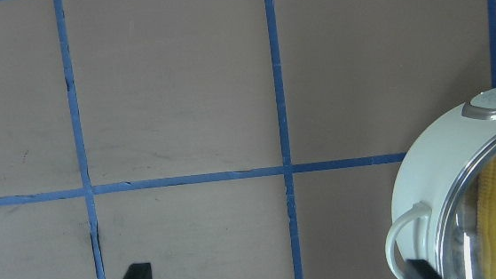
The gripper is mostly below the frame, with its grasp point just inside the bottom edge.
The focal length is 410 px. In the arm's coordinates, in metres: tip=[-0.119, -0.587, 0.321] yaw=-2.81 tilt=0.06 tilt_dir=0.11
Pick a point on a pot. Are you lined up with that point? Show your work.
Pot: at (428, 176)
Spot straight below the gripper: (269, 147)
Error right in the image ≈ 0.146 m
Error up in the image ≈ -0.012 m
Image right, in the arm's axes = (cos(yaw), sin(yaw)) = (cos(-2.81), sin(-2.81)) = (-0.946, -0.326)
Image up, in the arm's axes = (-sin(yaw), cos(yaw)) = (0.326, -0.946)
Move = error right × image right + error up × image up = 0.146 × (-0.946, -0.326) + (-0.012) × (0.326, -0.946) = (-0.142, -0.036) m
Target = tip + move = (-0.119, -0.587) + (-0.142, -0.036) = (-0.261, -0.623) m
Distance to move = √((-0.142)² + (-0.036)²) = 0.146 m
Lined up (within 0.02 m)? 0.146 ≥ 0.02, so no
